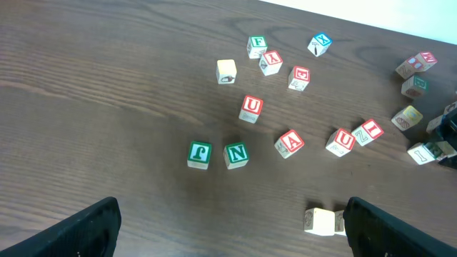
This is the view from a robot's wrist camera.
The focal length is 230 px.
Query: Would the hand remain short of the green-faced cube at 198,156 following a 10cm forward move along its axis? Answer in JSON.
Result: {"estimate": true}
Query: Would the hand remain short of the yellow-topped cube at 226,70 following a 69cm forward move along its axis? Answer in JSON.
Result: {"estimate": false}
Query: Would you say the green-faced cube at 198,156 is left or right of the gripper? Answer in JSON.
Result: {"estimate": "left"}
